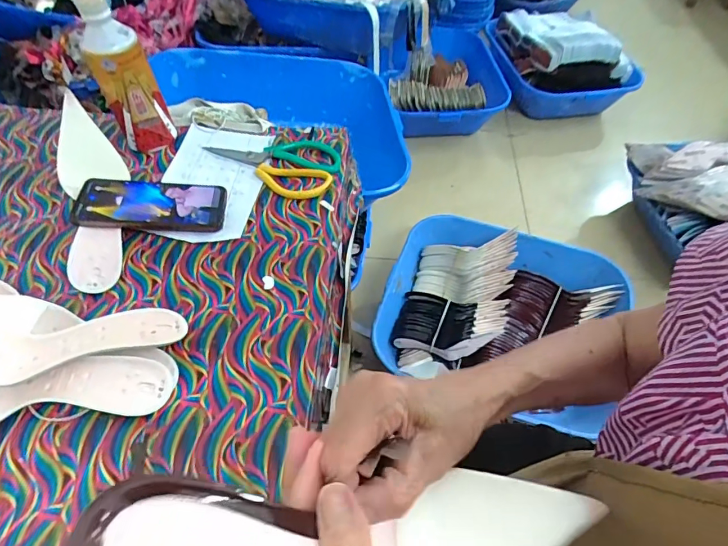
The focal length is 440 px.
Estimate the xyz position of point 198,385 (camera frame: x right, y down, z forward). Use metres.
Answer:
(-0.157, 0.107, 0.422)

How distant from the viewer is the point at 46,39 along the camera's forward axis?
1.379m

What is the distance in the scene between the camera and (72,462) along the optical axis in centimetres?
37.9

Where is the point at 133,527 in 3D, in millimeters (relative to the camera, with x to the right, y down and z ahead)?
(-88, 96, 169)

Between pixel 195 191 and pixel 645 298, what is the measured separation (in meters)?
1.401

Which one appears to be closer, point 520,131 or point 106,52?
point 106,52

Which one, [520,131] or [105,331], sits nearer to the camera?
[105,331]

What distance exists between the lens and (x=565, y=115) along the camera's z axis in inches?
78.13

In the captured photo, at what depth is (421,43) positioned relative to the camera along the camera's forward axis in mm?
1740

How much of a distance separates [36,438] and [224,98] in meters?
0.994

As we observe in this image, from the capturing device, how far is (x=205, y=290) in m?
0.487

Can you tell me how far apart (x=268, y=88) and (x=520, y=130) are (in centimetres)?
119.7

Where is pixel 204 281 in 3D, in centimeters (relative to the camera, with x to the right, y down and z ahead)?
(-17.7, 0.9, 49.4)

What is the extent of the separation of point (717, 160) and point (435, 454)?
5.240 ft

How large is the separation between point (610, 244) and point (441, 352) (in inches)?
32.51

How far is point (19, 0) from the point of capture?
1.429m

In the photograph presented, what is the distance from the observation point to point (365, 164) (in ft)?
3.637

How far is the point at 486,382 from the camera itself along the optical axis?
300 mm

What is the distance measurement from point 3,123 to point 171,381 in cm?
51.6

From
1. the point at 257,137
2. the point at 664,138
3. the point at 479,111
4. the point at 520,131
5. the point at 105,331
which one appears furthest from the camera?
the point at 664,138

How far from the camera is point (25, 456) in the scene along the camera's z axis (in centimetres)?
37.9

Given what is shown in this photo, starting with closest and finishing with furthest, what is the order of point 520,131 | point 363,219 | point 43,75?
point 363,219
point 43,75
point 520,131
